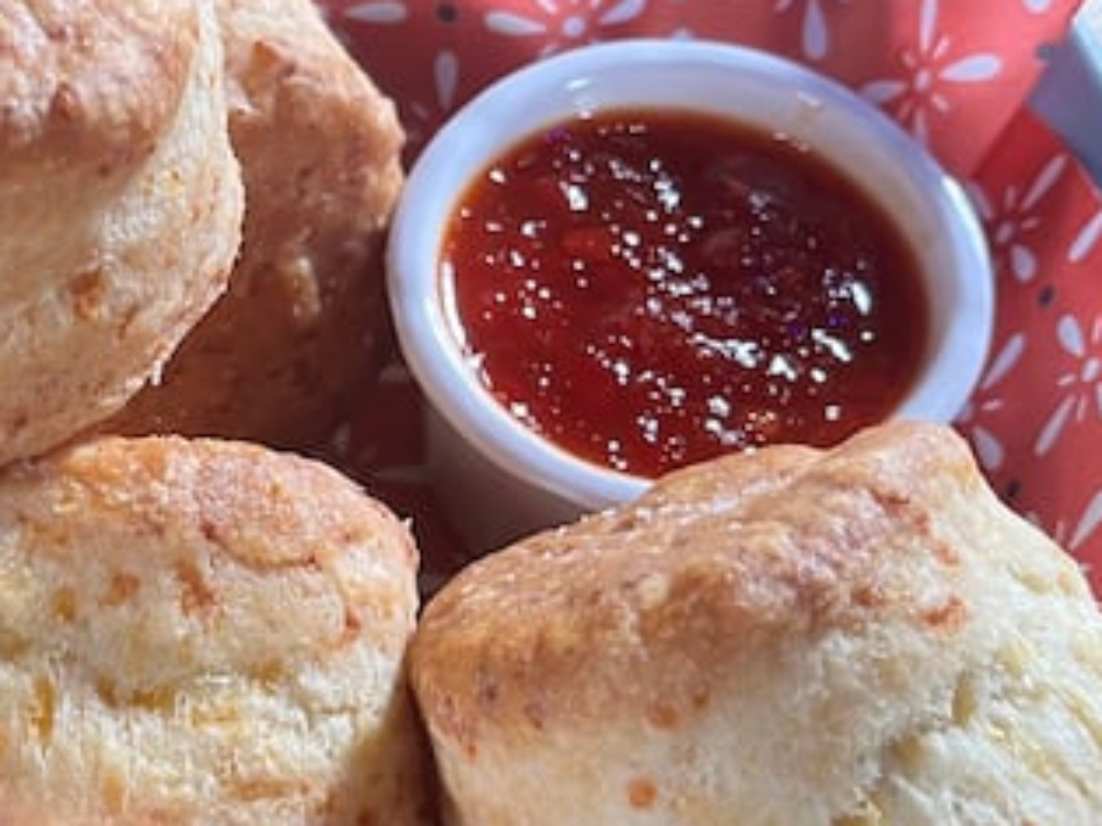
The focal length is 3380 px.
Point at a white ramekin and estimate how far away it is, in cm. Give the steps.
Position in the image: (687, 82)
Edges: (407, 348), (925, 152)
Size in the image = √((925 − 407)² + (348 − 152)²) = 554 px
Actual size ≈ 5.6 cm
Depth = focal length × actual size / size in the image = 3380 × 5.6 / 554 = 34.2 cm
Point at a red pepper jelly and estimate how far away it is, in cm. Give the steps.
Position in the image: (680, 292)
Edges: (446, 257), (928, 330)
Size in the image = √((928 − 446)² + (330 − 257)²) = 487 px
Actual size ≈ 4.9 cm
Depth = focal length × actual size / size in the image = 3380 × 4.9 / 487 = 34.0 cm
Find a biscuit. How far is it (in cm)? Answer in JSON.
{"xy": [813, 768], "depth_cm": 27.2}
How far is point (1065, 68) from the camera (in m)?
0.360
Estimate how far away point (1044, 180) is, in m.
0.352
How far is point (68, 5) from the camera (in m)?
0.270
